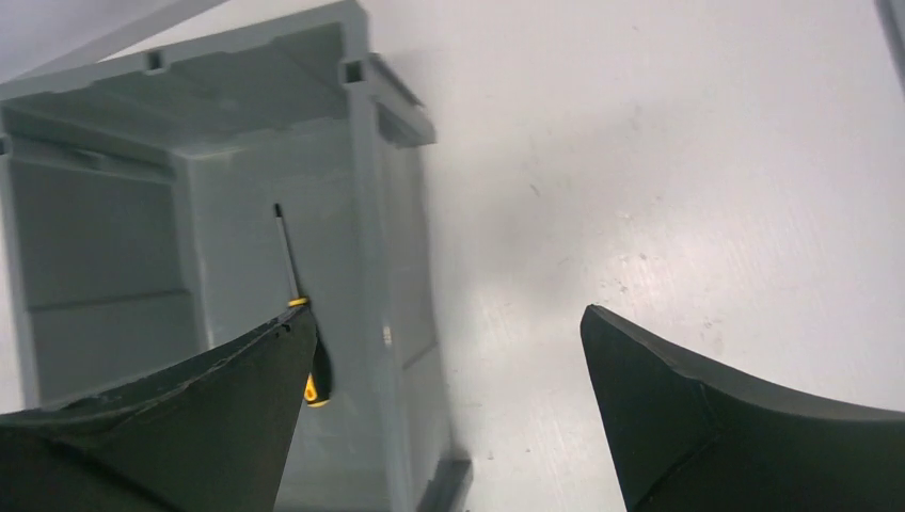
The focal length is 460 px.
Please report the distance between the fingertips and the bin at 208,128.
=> 379mm
